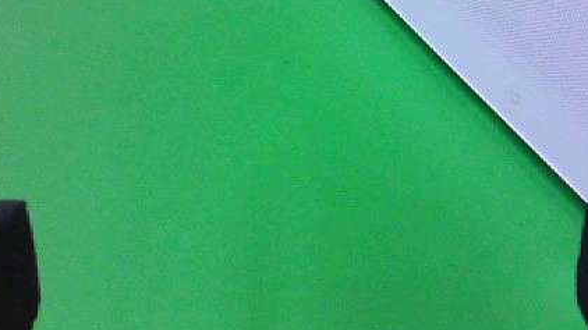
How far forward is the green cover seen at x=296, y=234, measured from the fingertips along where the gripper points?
9.6 in
